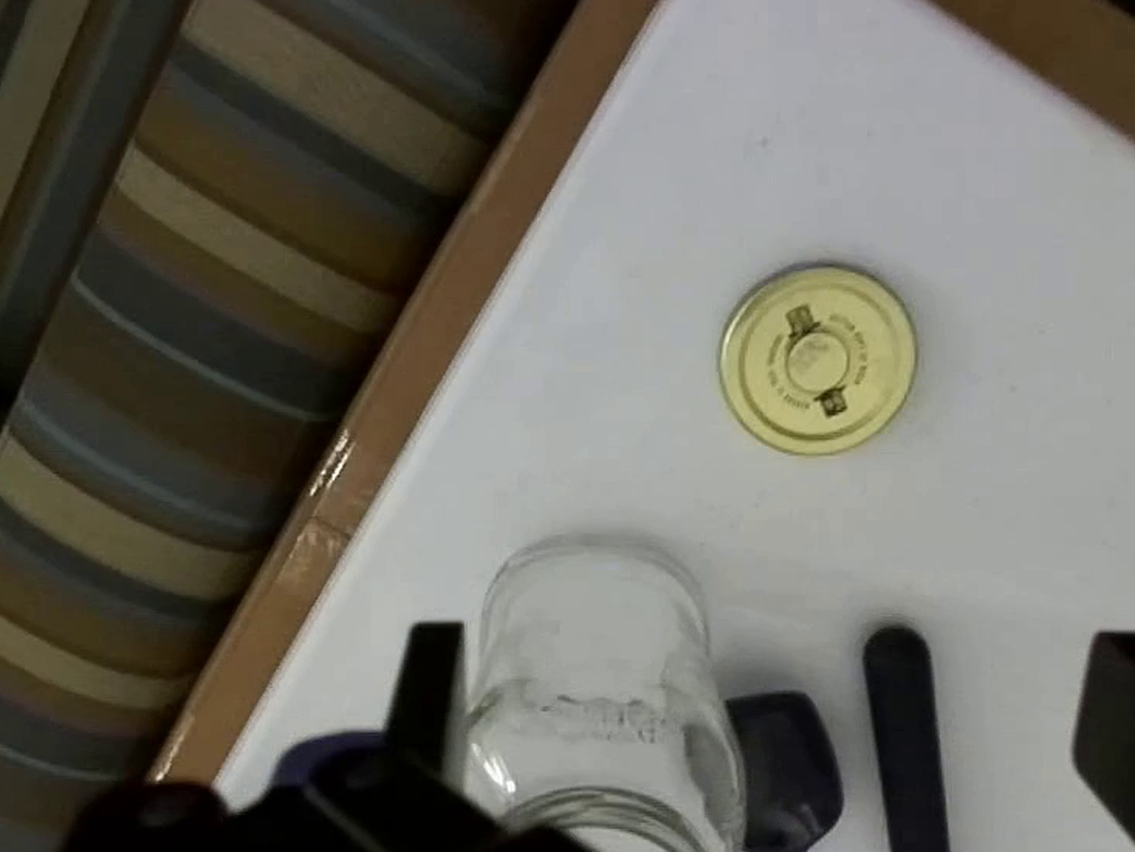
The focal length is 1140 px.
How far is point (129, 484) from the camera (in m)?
0.479
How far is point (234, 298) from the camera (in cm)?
45.5
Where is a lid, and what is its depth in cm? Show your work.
Position in the image: (821, 333)
Opposite edges: (722, 369), (915, 351)
Apparent span = √((915 - 722)² + (369 - 351)²) = 194 px
Physical span ≈ 6.7 cm
Distance = focal length × physical span / apparent span = 1140 × 6.7 / 194 = 39.4 cm
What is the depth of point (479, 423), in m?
0.413
